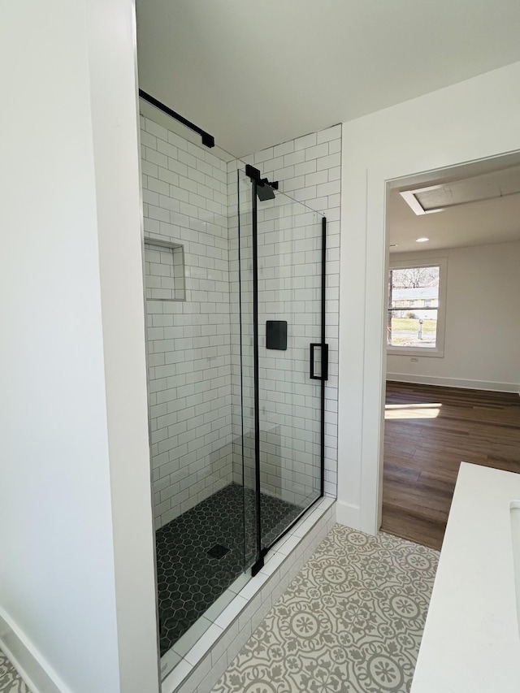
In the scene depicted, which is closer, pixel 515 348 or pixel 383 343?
pixel 383 343

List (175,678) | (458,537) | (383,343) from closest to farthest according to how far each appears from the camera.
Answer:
1. (458,537)
2. (175,678)
3. (383,343)

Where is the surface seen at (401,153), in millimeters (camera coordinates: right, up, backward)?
(808, 1097, -1865)

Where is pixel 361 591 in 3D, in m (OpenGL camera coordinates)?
(0.54, -1.29, -1.72)

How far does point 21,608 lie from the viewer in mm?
1348

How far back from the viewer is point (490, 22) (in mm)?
1300

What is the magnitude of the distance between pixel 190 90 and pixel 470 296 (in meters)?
5.88

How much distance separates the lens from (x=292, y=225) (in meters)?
2.17

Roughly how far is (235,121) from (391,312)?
5.61m

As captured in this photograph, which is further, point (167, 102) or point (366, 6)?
point (167, 102)

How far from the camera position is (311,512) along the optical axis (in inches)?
84.7

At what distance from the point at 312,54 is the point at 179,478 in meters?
2.52

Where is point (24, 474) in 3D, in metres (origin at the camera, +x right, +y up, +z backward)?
(-0.88, -0.48, -1.22)

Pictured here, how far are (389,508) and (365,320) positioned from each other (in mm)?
1472

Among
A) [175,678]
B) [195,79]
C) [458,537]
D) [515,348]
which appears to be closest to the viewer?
[458,537]

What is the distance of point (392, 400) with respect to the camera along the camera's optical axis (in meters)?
5.41

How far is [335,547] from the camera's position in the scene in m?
2.05

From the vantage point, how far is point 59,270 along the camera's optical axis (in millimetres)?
920

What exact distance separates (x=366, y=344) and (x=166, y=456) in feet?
4.99

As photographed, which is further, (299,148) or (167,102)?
(299,148)

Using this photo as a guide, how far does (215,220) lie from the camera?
2.48 meters

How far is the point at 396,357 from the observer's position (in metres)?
6.81

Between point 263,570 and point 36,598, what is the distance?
0.98m
